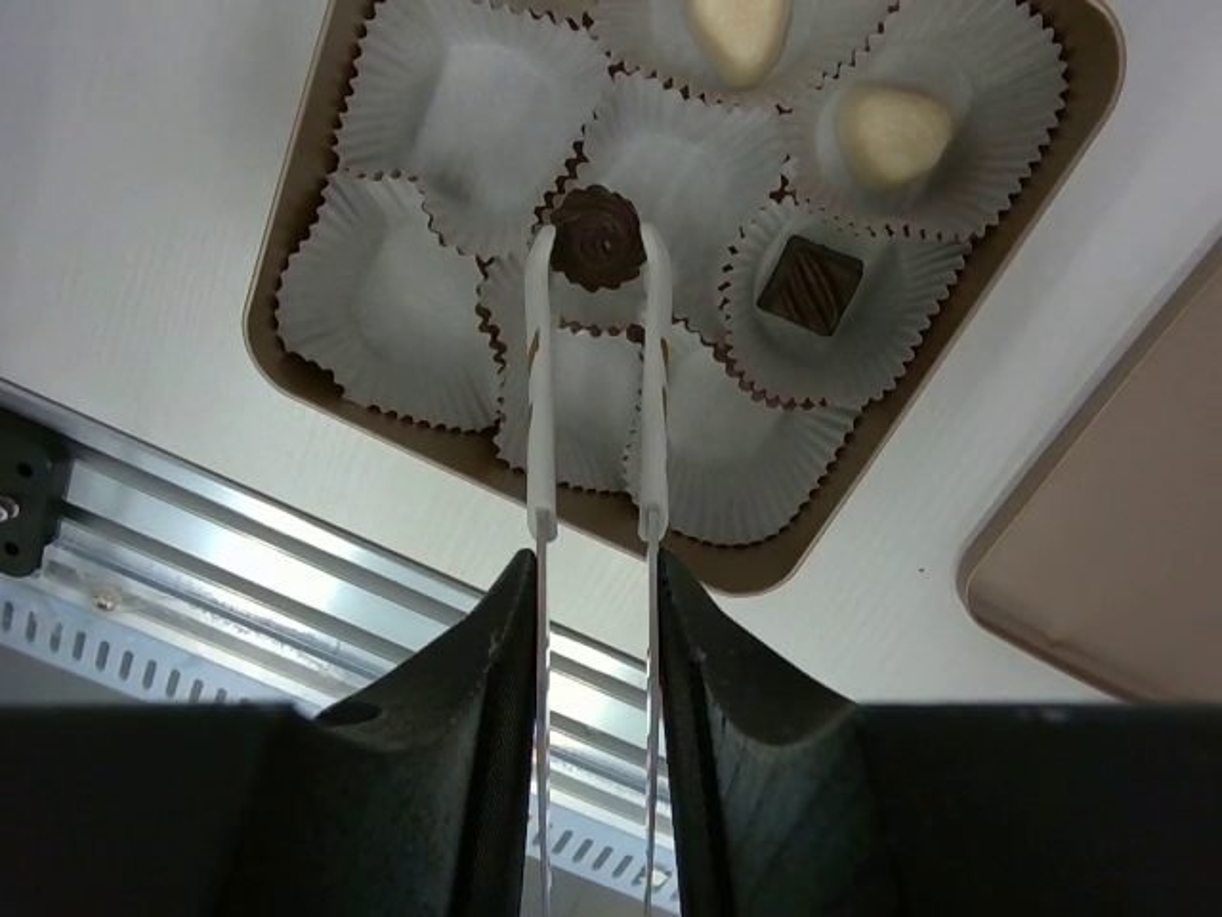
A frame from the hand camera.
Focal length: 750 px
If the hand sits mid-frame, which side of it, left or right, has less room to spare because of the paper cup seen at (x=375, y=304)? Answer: left
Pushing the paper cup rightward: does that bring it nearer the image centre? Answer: yes
